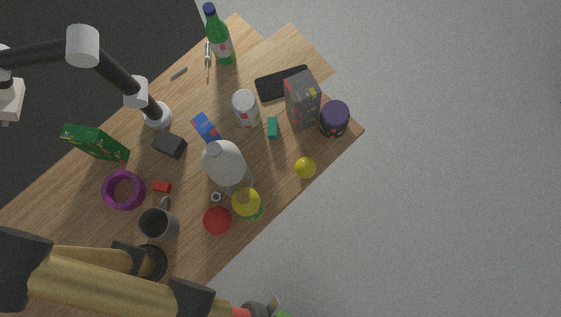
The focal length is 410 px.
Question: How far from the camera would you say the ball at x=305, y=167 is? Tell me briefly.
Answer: I'd say 41.1 inches.

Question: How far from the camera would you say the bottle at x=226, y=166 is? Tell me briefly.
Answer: I'd say 33.2 inches.

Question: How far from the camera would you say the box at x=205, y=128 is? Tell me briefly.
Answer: I'd say 37.0 inches.

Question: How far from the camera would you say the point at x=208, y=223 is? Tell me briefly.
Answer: I'd say 39.8 inches.

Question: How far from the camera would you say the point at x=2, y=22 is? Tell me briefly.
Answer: I'd say 41.8 inches.

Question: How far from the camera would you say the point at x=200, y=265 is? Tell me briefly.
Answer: I'd say 41.2 inches.

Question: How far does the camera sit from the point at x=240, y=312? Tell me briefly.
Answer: It's 26.0 inches away.

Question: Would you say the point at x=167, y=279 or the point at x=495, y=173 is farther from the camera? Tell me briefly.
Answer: I think the point at x=495, y=173.

